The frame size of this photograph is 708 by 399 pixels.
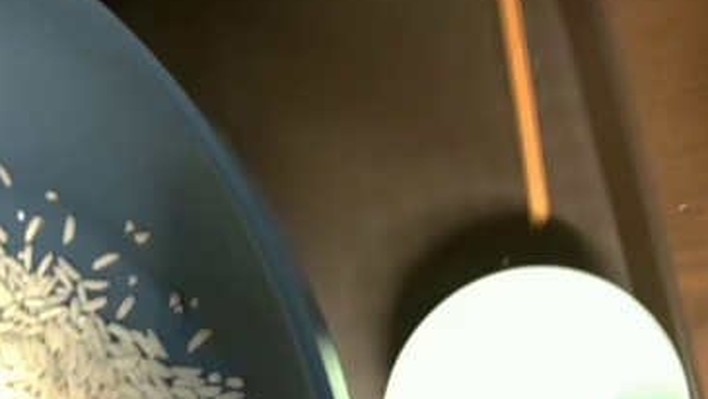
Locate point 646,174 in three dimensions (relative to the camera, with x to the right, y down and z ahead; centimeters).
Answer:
(13.5, -1.1, 29.4)

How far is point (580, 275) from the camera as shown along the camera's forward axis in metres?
0.25

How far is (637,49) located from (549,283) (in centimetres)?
12.0

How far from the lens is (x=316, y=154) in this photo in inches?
11.35

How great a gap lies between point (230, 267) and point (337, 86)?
0.600 feet

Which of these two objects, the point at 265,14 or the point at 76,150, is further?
the point at 265,14

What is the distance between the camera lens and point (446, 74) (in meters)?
0.29

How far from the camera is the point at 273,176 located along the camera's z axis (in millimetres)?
287

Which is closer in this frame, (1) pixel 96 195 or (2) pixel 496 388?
(1) pixel 96 195

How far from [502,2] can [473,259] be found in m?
0.12

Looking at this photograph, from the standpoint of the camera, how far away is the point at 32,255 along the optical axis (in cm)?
13.7

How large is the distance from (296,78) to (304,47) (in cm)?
1.5

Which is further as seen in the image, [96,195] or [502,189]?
[502,189]

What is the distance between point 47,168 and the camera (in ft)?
0.44

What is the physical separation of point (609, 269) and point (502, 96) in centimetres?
9.3

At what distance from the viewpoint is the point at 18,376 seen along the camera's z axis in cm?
13.5

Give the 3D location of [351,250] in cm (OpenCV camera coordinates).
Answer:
(-0.1, 2.3, 28.5)

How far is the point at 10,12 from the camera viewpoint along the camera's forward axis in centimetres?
11.8

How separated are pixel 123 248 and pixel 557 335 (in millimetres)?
210

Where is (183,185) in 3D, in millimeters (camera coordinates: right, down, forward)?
(-33, -2, 122)

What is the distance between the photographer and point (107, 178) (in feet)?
0.42
